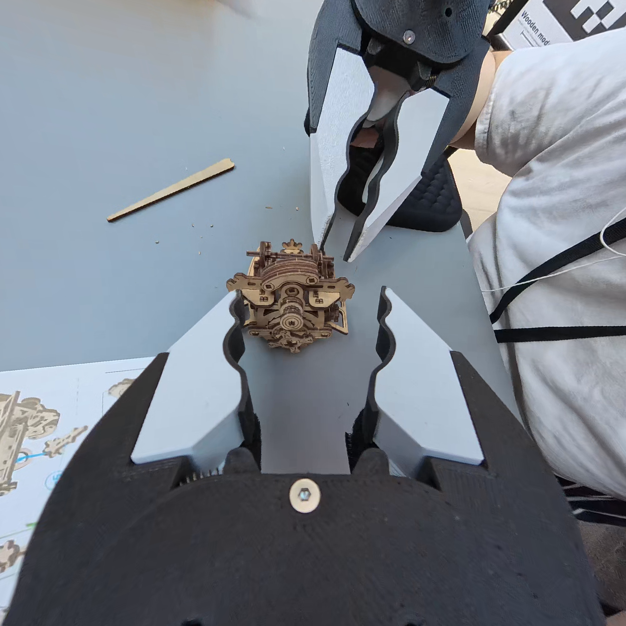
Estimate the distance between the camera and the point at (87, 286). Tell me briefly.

About 6.1 inches.

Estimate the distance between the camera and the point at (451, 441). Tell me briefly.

About 2.5 inches.

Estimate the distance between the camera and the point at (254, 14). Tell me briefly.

About 11.1 inches.

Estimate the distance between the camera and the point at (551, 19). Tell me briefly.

About 20.9 inches.

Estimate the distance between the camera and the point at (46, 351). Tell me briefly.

About 5.5 inches.

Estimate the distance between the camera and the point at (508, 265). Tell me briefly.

About 11.3 inches.

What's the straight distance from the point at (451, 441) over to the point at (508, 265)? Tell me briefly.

Straight line: 11.8 inches.

